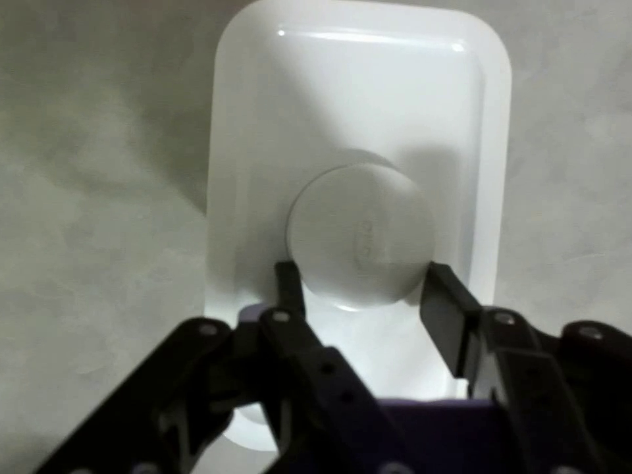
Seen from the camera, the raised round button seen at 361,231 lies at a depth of 16.6 cm.
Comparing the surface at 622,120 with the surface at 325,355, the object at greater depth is the surface at 622,120.
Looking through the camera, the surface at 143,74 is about 36.1 cm away.
